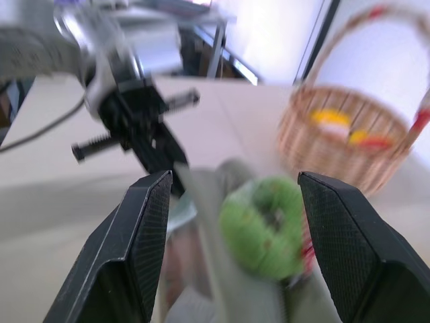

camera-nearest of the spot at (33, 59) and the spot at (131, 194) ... The spot at (131, 194)
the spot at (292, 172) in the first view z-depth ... 455 mm
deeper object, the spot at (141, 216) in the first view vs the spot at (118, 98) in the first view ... The spot at (118, 98) in the first view
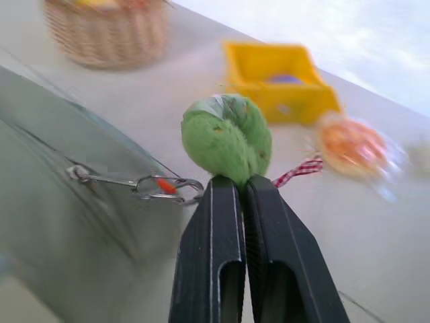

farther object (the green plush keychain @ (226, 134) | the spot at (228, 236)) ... The green plush keychain @ (226, 134)
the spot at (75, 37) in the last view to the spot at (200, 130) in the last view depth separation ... 318 mm
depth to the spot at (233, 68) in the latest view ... 381 mm
